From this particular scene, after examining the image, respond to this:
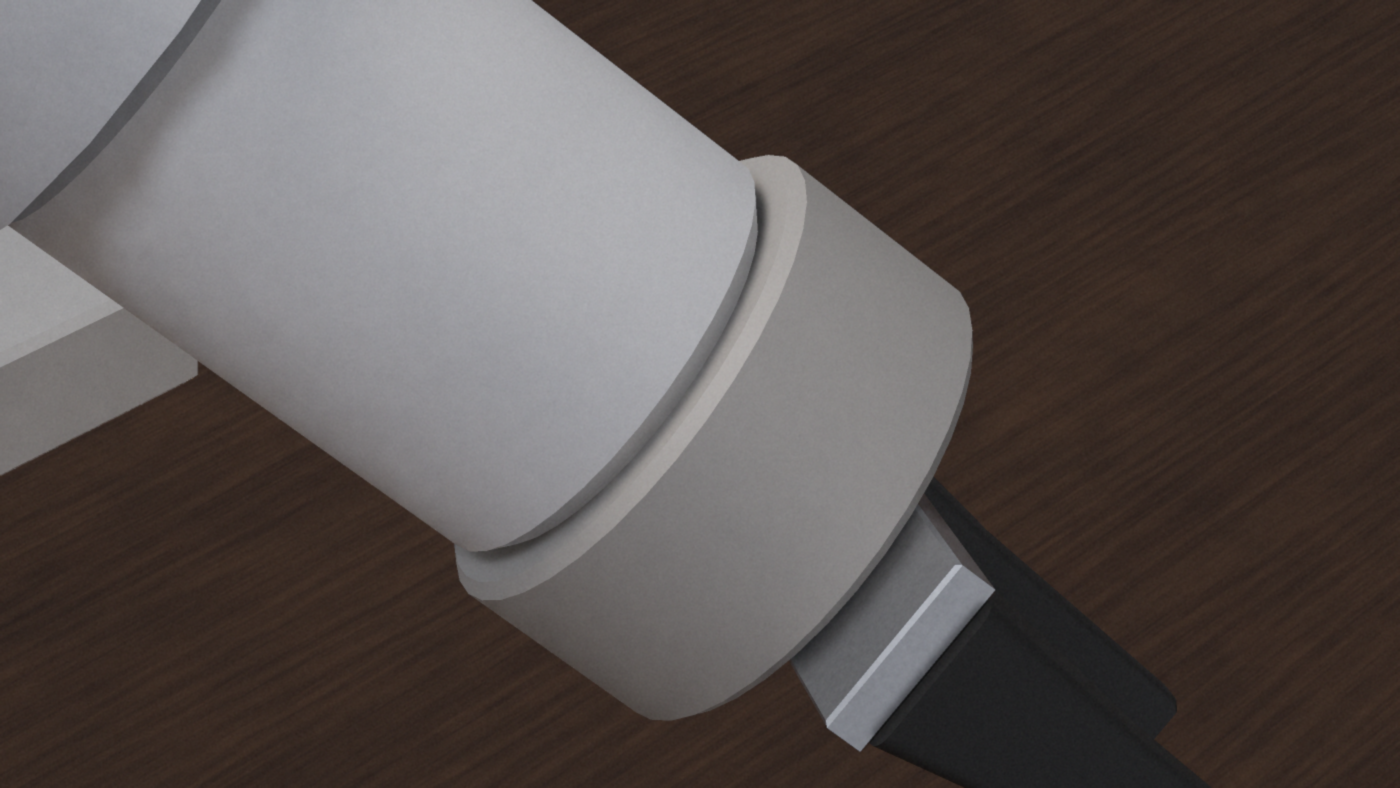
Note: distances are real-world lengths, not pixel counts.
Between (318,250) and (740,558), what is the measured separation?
0.061m

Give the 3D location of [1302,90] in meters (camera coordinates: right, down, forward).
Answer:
(0.403, -0.203, 2.710)

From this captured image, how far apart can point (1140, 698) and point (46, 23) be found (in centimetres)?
19.3

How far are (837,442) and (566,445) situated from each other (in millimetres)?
31

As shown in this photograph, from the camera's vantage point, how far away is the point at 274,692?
81.17 inches

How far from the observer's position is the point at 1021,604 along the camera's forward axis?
54.2 centimetres

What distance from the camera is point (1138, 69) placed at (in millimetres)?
2721

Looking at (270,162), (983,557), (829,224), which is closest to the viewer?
(270,162)

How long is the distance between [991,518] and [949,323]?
5.786 feet

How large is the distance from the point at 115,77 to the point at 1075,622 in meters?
0.171

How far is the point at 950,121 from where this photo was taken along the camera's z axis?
2641mm

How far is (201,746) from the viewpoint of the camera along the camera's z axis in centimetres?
201.9

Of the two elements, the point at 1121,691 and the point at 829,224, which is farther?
the point at 1121,691

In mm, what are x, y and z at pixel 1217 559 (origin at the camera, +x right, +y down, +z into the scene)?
(283, 91, 2219)

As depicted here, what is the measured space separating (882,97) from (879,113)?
23 mm

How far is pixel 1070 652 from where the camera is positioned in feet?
1.789

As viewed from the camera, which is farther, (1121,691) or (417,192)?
(1121,691)

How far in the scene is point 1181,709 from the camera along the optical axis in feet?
6.880

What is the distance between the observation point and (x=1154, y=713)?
550 mm

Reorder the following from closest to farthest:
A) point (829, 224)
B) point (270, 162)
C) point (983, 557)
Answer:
point (270, 162) → point (829, 224) → point (983, 557)

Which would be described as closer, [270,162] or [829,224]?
[270,162]

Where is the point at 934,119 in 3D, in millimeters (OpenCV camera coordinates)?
(153, -179, 2642)

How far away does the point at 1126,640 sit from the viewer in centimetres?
214.7
